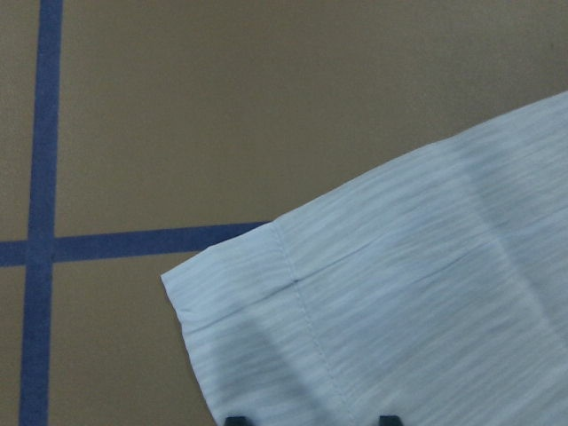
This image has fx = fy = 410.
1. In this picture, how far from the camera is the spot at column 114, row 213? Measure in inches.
6.6in
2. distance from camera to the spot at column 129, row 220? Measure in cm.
16.6cm
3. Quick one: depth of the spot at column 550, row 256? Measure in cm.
17.5cm
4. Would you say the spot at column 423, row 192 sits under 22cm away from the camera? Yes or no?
Yes
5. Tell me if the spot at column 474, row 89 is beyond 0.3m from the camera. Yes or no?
No
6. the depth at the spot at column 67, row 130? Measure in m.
0.174m
